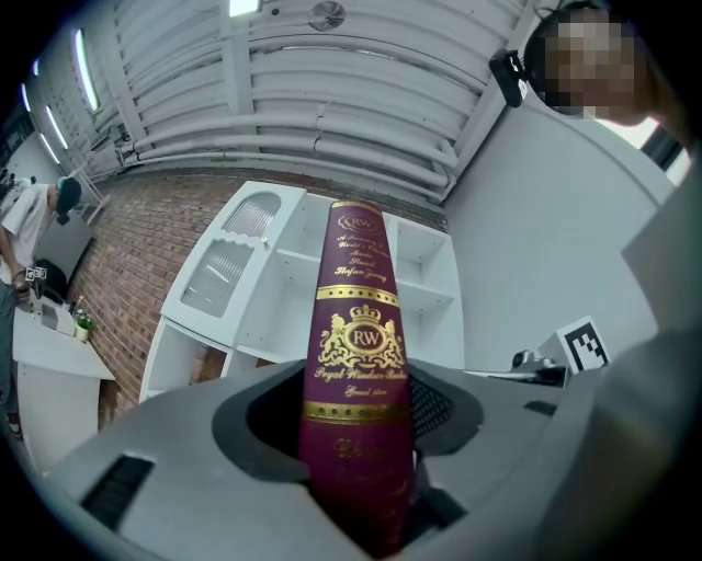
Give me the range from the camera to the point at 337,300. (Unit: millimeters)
97 mm
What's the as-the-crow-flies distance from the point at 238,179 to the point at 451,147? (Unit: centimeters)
169.7 cm
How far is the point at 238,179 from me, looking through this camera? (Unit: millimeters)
1071 mm
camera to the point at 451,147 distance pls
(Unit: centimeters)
95.1 cm
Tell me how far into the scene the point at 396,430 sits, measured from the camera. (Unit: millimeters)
66 mm
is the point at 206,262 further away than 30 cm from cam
yes
